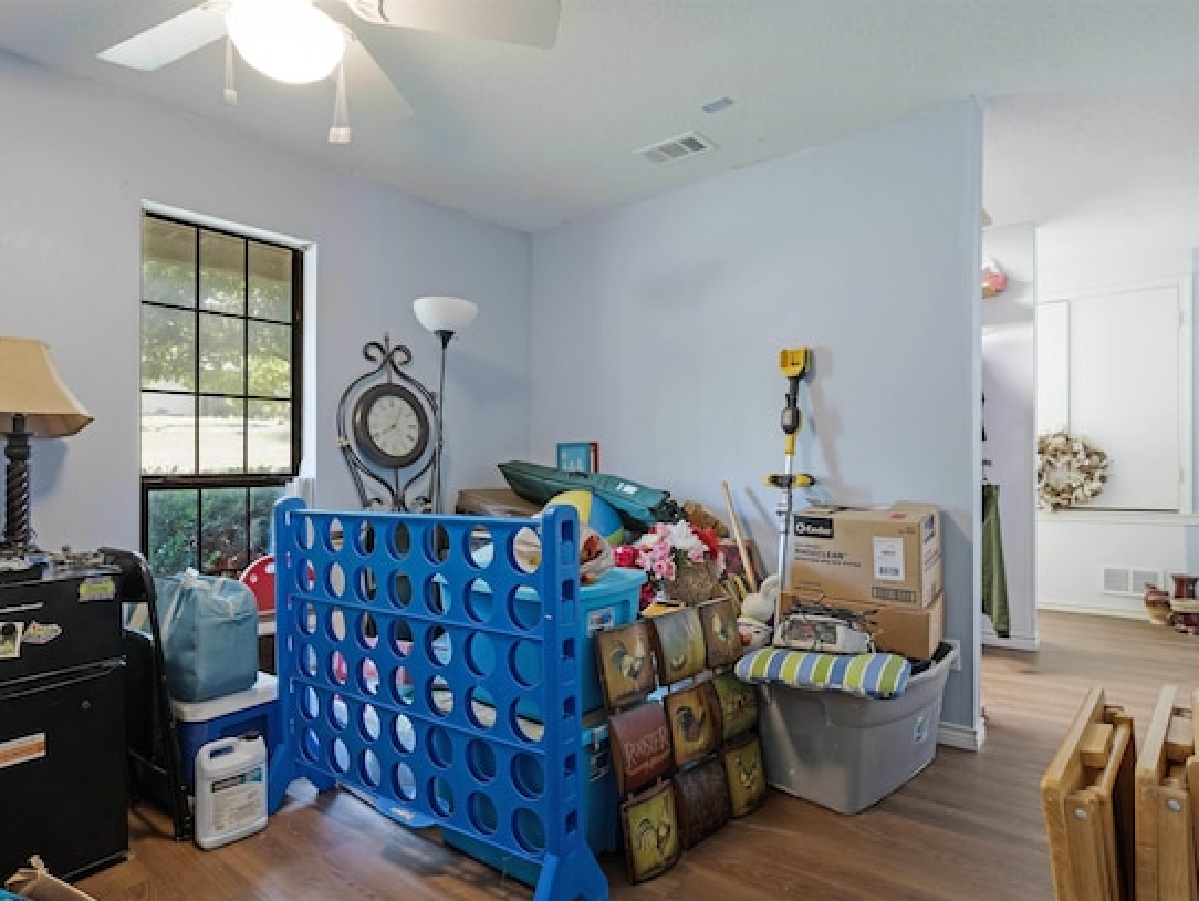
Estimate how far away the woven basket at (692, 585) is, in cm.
280.4
